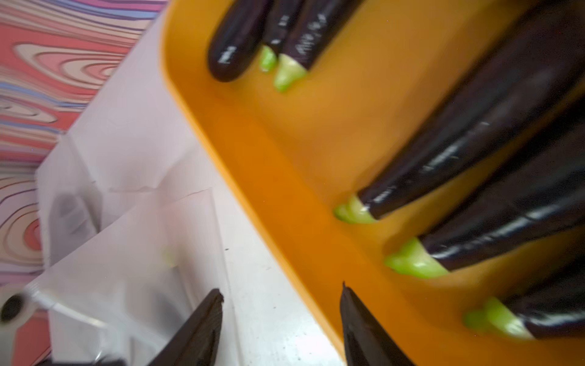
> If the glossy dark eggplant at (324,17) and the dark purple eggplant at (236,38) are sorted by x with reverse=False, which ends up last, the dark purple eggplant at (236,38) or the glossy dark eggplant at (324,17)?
The glossy dark eggplant.
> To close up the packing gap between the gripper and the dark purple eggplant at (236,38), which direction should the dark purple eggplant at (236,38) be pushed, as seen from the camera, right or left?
Right.
